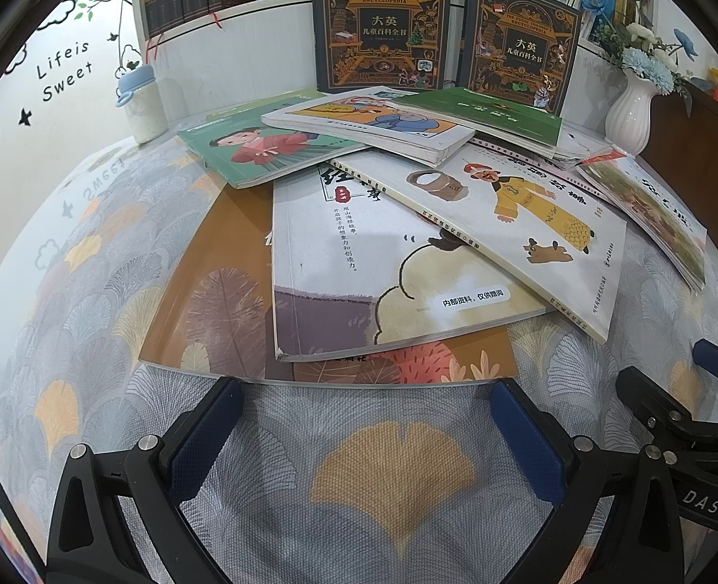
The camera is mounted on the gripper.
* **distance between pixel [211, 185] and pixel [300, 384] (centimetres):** 18.0
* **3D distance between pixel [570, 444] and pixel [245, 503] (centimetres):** 10.7
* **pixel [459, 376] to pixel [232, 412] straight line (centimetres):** 8.7
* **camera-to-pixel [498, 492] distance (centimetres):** 7.8
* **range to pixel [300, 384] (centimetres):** 10.6
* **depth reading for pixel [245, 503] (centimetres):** 7.8
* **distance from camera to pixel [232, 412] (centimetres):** 9.3
